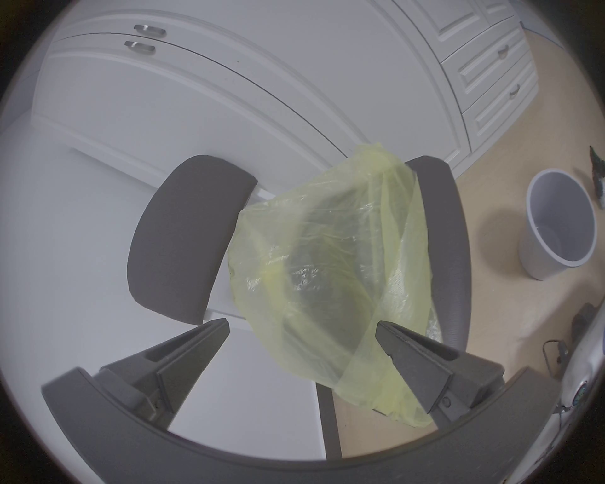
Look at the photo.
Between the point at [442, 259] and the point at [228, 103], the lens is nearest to the point at [442, 259].
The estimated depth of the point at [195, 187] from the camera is thirteen inches.
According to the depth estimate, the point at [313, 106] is twelve inches from the camera.
